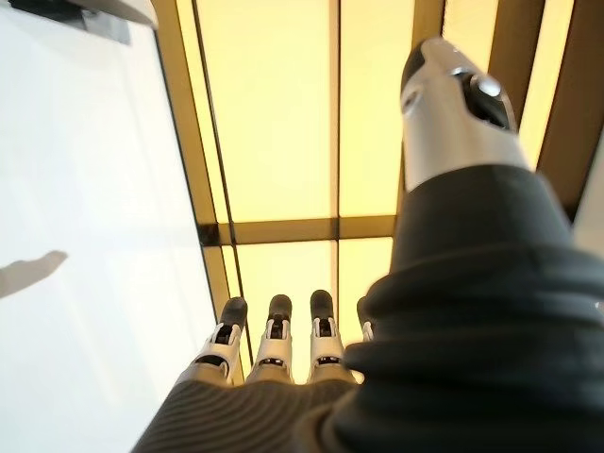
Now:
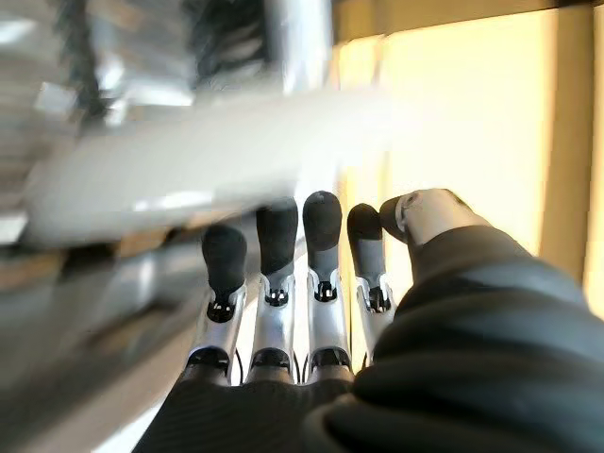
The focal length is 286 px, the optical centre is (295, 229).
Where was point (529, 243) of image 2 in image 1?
[320, 78]
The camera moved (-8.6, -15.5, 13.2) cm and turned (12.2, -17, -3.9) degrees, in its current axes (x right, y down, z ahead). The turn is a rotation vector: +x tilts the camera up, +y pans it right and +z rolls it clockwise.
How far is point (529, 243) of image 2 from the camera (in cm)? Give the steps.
In image 1: (320, 78)
Lens distortion: small
With the camera's turn undone = (320, 78) rotated by (-12.2, 17, 3.9) degrees = (413, 146)
Parallax in x = 413 - 529 = -116 px
Pixels from centre = 413 - 295 = 118 px
Depth = (focal length * move right - pixels from centre * move ahead) / parallax = (286 * (-8.6) - 118 * 13.2) / (-116) = (-2459.6 - 1557.6) / (-116) = -4017.2 / (-116) = 34.6 cm
